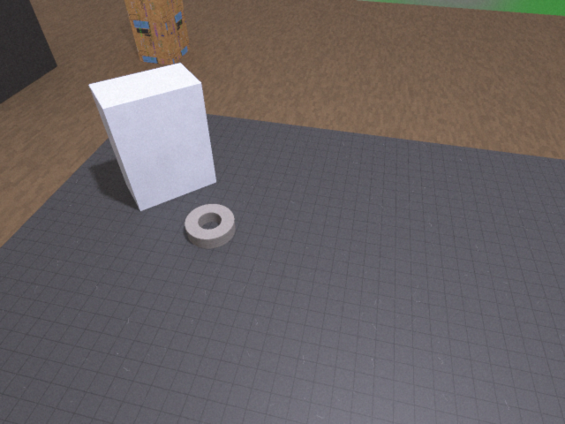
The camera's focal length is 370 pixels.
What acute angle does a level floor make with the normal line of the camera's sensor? 45°
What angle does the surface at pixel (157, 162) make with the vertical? 0°
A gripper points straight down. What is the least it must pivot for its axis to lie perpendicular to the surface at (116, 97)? 0°
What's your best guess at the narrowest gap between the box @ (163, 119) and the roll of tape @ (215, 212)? 5.6 centimetres
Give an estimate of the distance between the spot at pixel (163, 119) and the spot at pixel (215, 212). 13.9 centimetres
